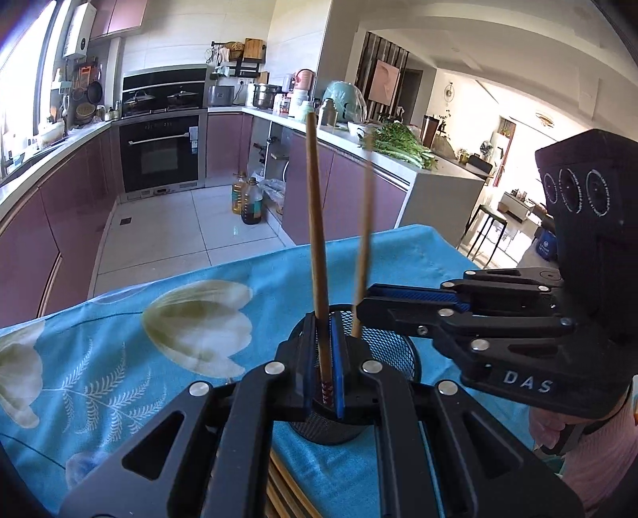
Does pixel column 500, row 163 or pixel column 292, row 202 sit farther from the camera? pixel column 500, row 163
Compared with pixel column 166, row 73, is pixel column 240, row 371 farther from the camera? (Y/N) N
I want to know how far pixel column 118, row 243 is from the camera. 1.30 m
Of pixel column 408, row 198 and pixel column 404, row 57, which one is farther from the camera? pixel column 404, row 57
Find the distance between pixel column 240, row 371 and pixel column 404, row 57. 4.39 m
